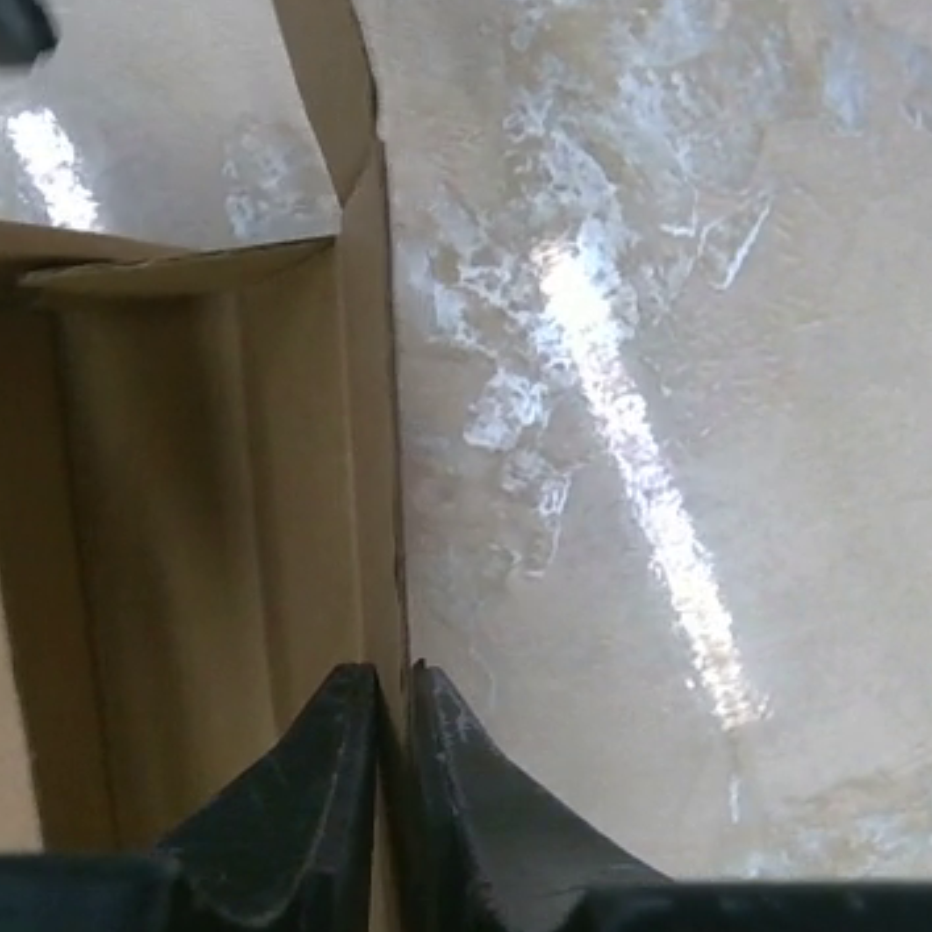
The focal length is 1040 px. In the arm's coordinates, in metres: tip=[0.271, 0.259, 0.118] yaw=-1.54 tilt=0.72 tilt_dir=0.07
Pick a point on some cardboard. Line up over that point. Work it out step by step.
Cardboard: at (143, 522)
Going straight down, the gripper lands at: (409, 561)
Error right in the image ≈ -0.059 m
Error up in the image ≈ 0.013 m
Image right, in the arm's axes = (cos(yaw), sin(yaw)) = (cos(-1.54), sin(-1.54)) = (0.031, -1.000)
Image up, in the arm's axes = (-sin(yaw), cos(yaw)) = (1.000, 0.031)
Move = error right · image right + error up · image up = -0.059 · (0.031, -1.000) + 0.013 · (1.000, 0.031) = (0.011, 0.059) m
New position = tip + move = (0.271, 0.259) + (0.011, 0.059) = (0.282, 0.318) m
Distance to move = √(0.011² + 0.059²) = 0.060 m
Lined up before moving (within 0.02 m)? 0.060 ≥ 0.02, so no
